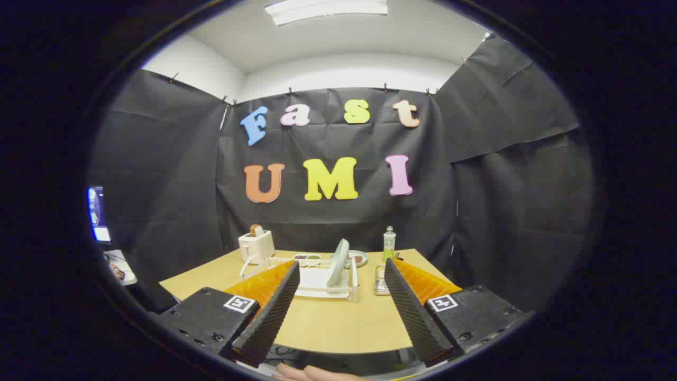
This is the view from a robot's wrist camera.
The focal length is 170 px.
The depth of the point at (357, 100) is 112.6cm.
The camera sees the point at (435, 127) at a depth of 110.4cm.
A straight line from the point at (286, 100) to the point at (256, 104) would be 26.7cm long.
The camera's distance to the point at (383, 108) comes out to 113.5cm.
The point at (286, 100) sits 110.6cm from the camera.
The point at (256, 104) lies at roughly 108.8cm from the camera.
The point at (436, 260) has a depth from the camera of 105.3cm.
